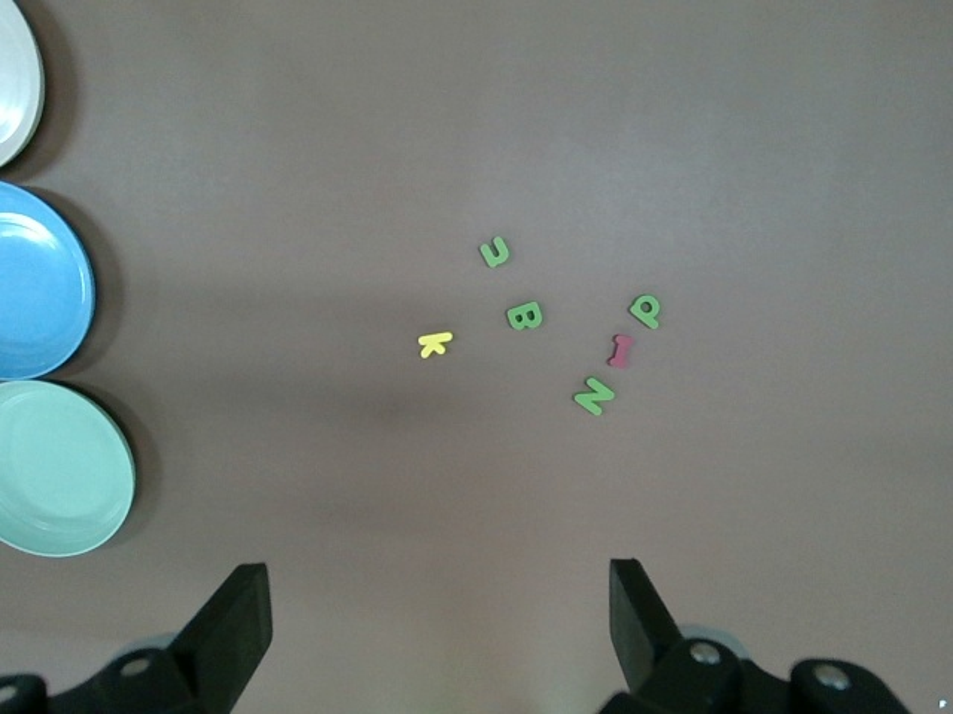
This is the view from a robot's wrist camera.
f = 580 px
Find how much the small green letter at x=524, y=316 is above or below the end effector axis, per the wrist camera.
(A) 5.5 centimetres down
(B) 5.5 centimetres up
Answer: B
How far to go forward till I'm level with the small green letter at x=524, y=316?
(A) 27.8 centimetres
(B) 41.0 centimetres
Answer: B
Should the hand be moved left or right to match up with the small green letter at x=524, y=316?
(A) right
(B) left
Answer: A
